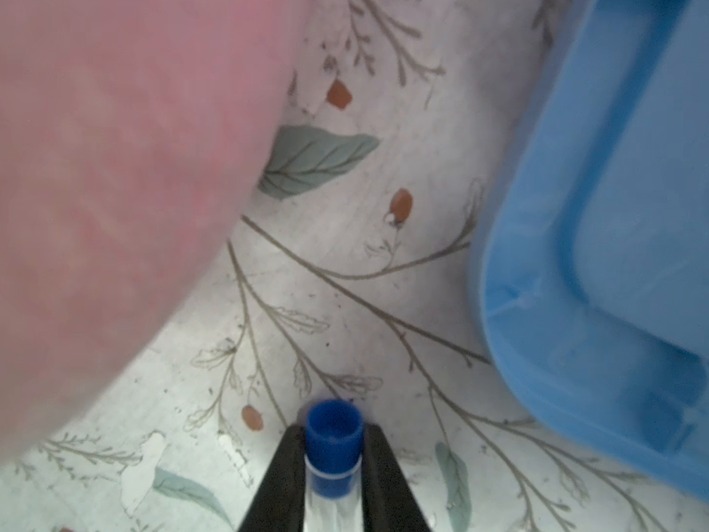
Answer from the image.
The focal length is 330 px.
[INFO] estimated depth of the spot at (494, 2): 8cm
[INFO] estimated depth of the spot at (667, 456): 9cm
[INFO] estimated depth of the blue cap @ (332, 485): 9cm
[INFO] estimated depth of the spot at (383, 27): 8cm
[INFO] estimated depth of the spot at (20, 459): 10cm
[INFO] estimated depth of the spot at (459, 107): 8cm
